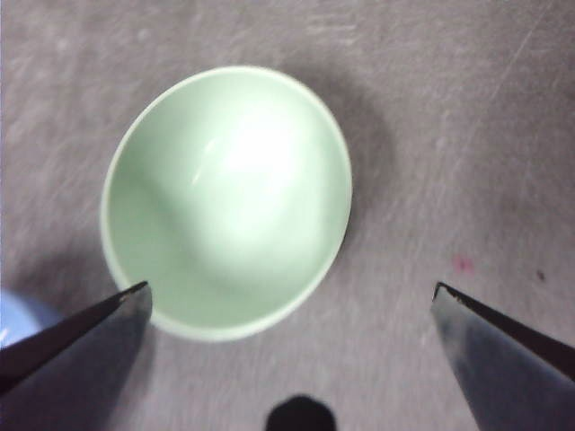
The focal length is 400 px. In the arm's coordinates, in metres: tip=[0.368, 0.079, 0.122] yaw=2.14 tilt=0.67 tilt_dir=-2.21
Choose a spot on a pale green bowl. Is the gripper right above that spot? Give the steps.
Pale green bowl: pixel (226, 199)
Going straight down, the gripper lands at: (342, 303)
Offset right in the picture: about -0.074 m
Offset up in the picture: about 0.065 m
Picture right, in the arm's axes = (cos(yaw), sin(yaw)) = (cos(2.14), sin(2.14)) = (-0.539, 0.842)
Picture up, in the arm's axes = (-sin(yaw), cos(yaw)) = (-0.842, -0.539)
Move = offset right * picture right + offset up * picture up = -0.074 * (-0.539, 0.842) + 0.065 * (-0.842, -0.539) = (-0.015, -0.097) m
Goal = tip + move = (0.368, 0.079) + (-0.015, -0.097) = (0.353, -0.018) m
Distance to move = sqrt((-0.015)^2 + (-0.097)^2) = 0.098 m
Lined up (within 0.02 m)? 0.098 >= 0.02, so no
